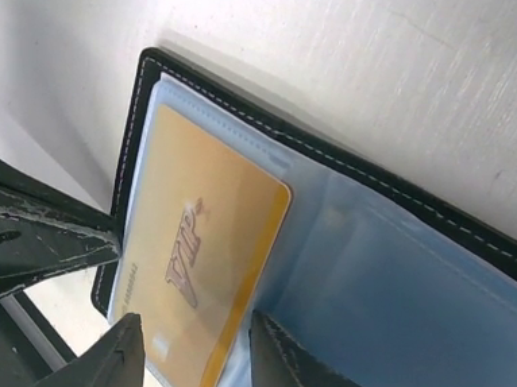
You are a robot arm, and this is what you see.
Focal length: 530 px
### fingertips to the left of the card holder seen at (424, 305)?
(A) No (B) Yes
B

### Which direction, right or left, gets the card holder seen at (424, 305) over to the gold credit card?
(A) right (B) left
B

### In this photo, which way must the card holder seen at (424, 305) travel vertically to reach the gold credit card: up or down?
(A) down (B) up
B

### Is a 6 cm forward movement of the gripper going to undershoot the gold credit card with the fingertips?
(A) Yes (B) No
B

